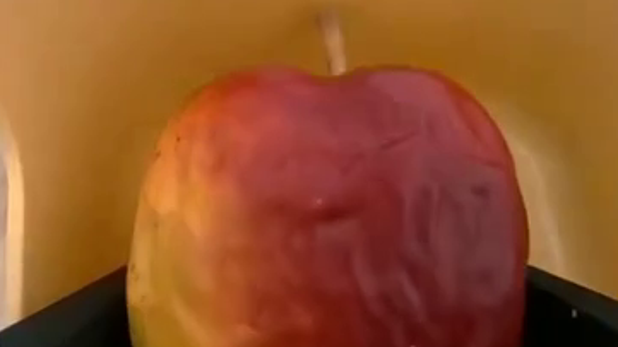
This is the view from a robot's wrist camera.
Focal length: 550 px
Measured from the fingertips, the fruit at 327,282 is 3.5 cm away.
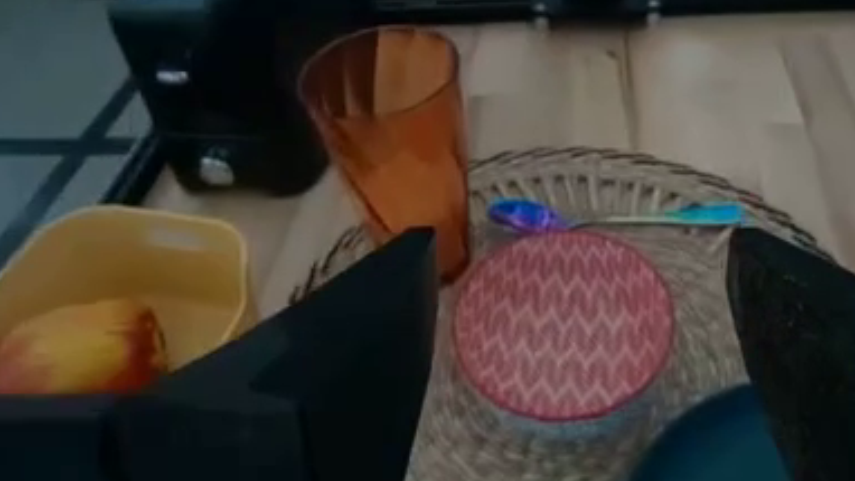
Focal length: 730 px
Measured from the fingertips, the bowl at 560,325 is 29.0 cm away.
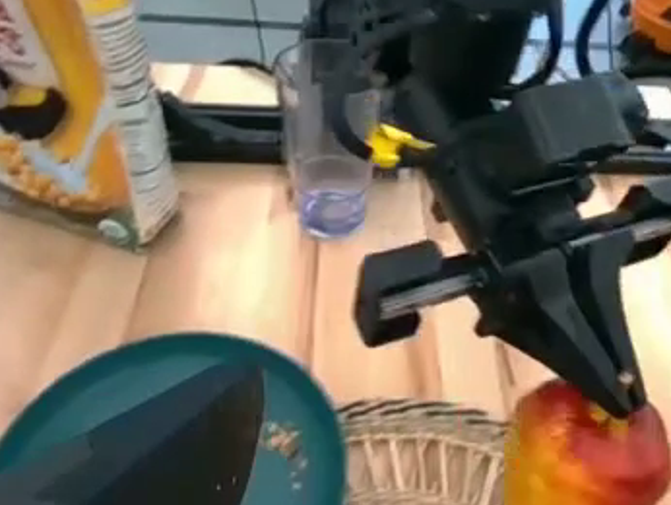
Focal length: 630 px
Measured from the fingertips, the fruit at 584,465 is 17.7 cm away.
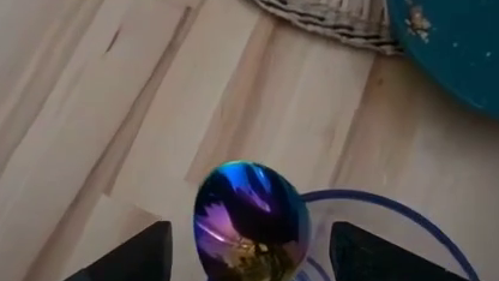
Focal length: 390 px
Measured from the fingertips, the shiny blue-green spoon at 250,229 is 0.5 cm away.
